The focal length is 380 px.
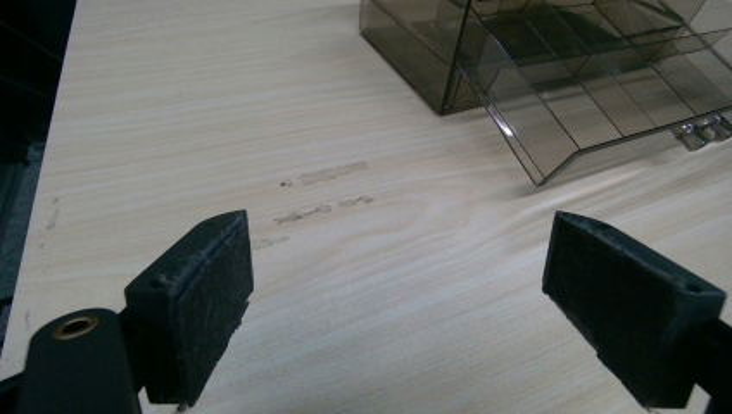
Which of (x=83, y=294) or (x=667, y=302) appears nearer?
(x=667, y=302)

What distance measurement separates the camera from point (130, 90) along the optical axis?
0.815ft

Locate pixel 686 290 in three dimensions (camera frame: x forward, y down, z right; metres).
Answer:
(0.062, 0.014, 0.054)

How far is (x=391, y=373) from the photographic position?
14.7 cm

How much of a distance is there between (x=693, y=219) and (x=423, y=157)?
158 millimetres

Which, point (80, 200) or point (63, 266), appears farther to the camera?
point (80, 200)

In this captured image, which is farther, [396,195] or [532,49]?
[532,49]

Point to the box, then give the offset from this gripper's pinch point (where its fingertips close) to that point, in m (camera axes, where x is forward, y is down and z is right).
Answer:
(432, 59), offset (0.130, -0.104, 0.033)

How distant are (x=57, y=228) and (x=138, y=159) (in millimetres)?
53

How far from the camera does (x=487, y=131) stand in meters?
0.25

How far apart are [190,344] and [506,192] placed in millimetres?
190

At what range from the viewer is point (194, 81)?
0.26 m

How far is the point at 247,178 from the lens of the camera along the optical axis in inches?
8.12

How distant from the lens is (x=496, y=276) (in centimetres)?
17.9

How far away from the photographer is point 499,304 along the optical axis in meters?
0.17

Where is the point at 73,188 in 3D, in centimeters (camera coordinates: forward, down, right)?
(19.3, -1.0, -15.2)

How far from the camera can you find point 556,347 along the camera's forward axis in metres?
0.16

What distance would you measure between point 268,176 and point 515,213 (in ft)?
0.45
